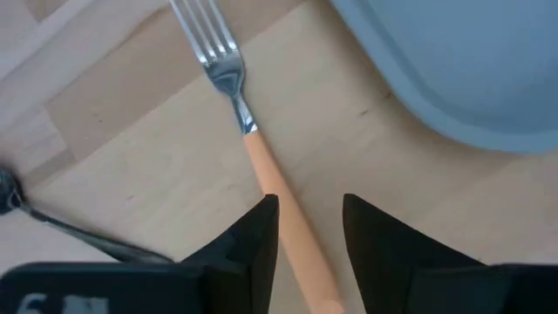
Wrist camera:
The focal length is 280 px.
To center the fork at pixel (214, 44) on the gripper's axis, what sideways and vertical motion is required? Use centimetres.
left by 5.3 cm, up by 6.3 cm
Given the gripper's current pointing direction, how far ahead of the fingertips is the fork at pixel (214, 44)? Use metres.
0.095 m
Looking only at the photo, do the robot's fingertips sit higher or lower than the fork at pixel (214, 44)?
lower
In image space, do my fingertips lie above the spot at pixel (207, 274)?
yes
